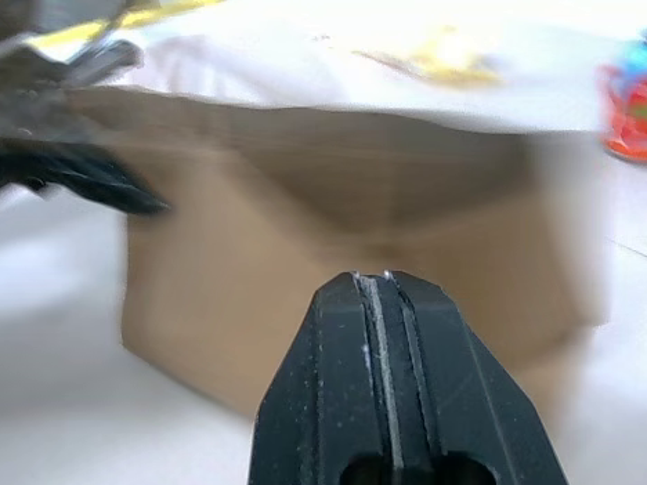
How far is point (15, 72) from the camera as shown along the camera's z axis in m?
0.20

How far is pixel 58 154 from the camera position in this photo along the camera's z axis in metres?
0.21

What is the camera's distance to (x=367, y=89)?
52.7 centimetres

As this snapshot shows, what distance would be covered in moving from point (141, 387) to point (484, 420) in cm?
23.2

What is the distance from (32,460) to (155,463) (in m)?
0.06

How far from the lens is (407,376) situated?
0.07m

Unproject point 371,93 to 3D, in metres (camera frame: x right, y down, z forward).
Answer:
(0.046, -0.143, 0.520)

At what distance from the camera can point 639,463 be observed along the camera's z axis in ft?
0.69

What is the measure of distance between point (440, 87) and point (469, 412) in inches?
19.53

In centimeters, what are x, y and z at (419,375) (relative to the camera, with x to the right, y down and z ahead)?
(1.1, 1.6, 6.5)

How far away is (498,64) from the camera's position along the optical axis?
556mm

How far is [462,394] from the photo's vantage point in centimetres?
6.3

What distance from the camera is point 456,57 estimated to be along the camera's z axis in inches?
20.37

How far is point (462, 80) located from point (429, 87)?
35mm

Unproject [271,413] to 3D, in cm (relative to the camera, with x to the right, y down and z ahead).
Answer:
(-0.6, 2.0, 6.4)

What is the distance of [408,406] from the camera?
0.06 m

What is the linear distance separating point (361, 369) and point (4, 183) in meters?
0.22

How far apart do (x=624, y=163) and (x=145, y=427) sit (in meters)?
0.35
